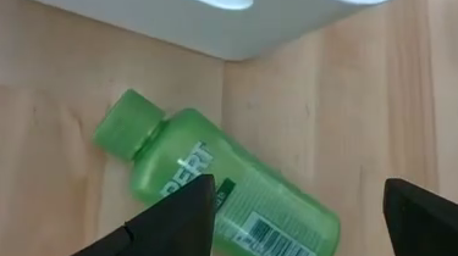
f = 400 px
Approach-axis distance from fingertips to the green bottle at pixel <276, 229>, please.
I'd say 0.8 inches.

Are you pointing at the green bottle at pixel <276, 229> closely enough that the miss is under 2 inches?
Yes.

